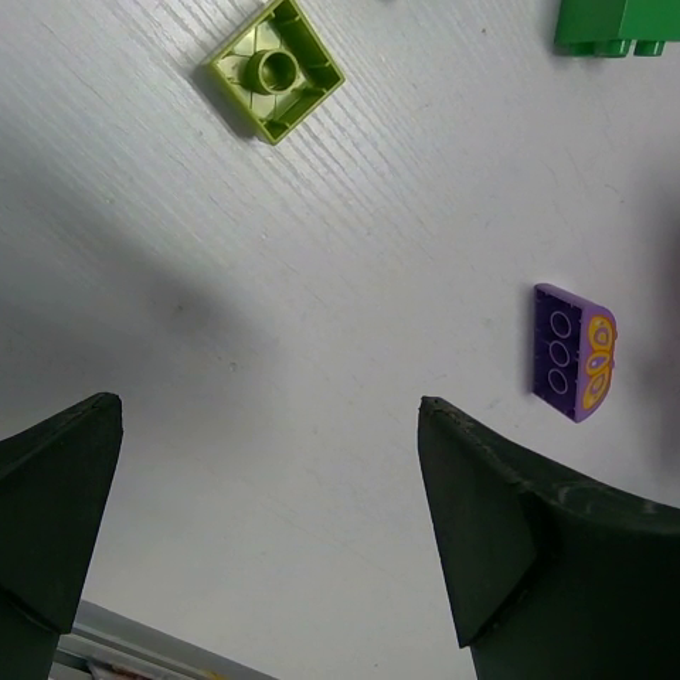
**Question:** Which way would a fan aimed from the yellow-green lego at x=276, y=70 at the purple brick at x=575, y=333 push the air, left or right as seen by the camera?
**Answer:** Right

**Question:** If the arm carries something sideways from the yellow-green lego at x=276, y=70 to the purple brick at x=575, y=333, which direction does it move across the picture, right or left?
**Answer:** Right

**Question:** Suppose the wrist-camera picture is spun 180 degrees. Of the yellow-green lego at x=276, y=70 or the purple brick at x=575, y=333, which ends up closer to the image's top?
**Answer:** The purple brick

